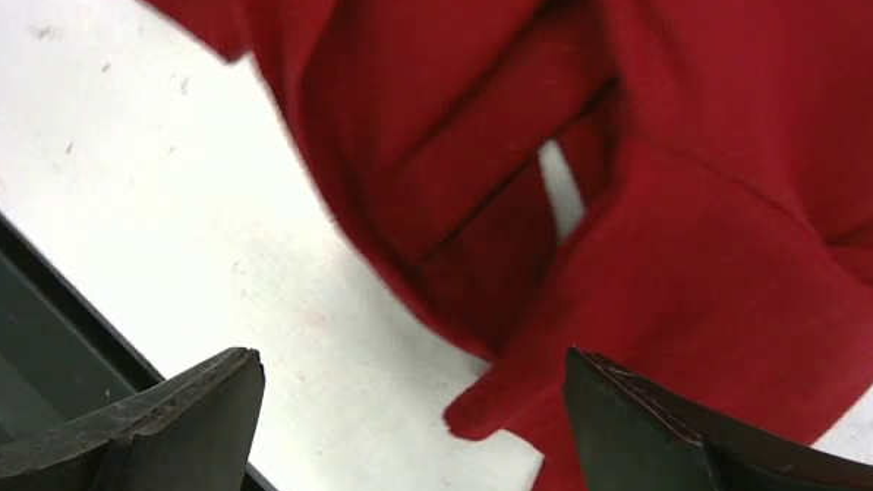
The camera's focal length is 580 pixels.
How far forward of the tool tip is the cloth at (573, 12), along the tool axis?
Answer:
8.6 centimeters
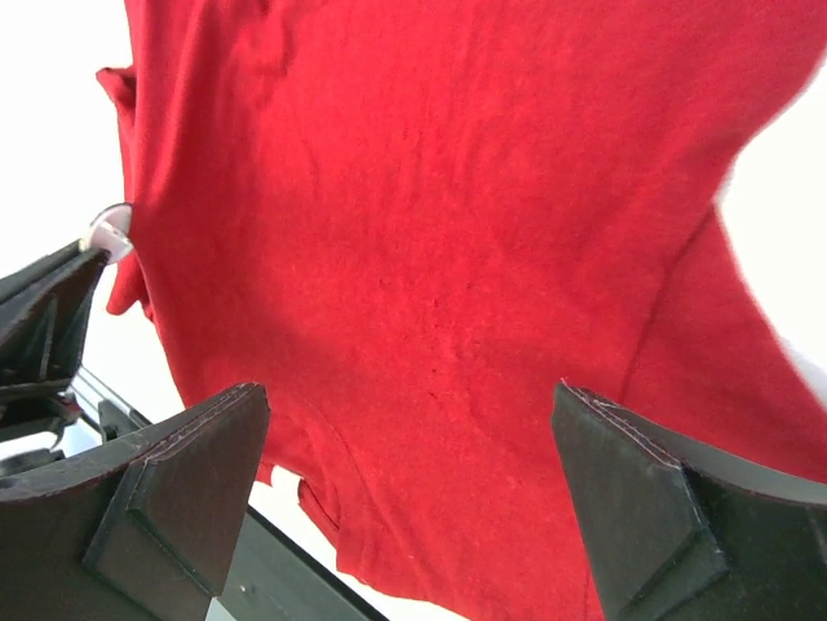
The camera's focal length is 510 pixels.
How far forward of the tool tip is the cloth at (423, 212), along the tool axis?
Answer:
11.7 centimeters
